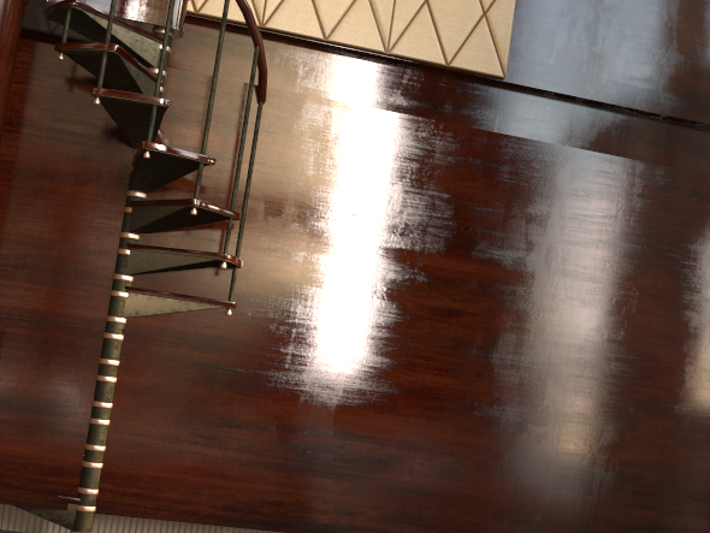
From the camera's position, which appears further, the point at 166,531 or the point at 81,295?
the point at 166,531

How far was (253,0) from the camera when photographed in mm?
5032

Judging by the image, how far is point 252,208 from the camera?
14.4ft

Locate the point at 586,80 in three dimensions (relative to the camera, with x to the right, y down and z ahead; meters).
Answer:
(1.17, -0.94, 5.34)

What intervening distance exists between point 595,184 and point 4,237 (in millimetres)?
2465

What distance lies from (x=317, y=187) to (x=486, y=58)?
4.29 ft

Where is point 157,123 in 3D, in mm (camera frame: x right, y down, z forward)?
(-742, -538, 4078)

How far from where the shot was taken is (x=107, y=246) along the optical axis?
14.0 ft

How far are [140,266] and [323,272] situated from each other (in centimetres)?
73

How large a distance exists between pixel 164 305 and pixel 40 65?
1.05m

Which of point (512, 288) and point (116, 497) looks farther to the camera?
point (512, 288)

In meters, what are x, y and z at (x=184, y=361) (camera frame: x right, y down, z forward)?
(-0.67, 0.38, 4.29)

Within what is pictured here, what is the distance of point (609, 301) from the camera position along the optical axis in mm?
4641

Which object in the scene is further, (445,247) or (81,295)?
(445,247)

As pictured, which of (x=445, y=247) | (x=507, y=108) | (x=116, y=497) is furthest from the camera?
(x=507, y=108)

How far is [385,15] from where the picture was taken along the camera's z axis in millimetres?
5132

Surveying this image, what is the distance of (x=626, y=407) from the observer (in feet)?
15.2

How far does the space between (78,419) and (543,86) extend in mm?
2731

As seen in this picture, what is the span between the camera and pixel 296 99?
445cm

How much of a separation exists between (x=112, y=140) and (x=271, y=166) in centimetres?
63

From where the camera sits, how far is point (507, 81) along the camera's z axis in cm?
525

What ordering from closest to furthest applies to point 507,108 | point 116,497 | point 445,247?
1. point 116,497
2. point 445,247
3. point 507,108

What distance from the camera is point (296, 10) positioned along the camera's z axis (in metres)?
5.05
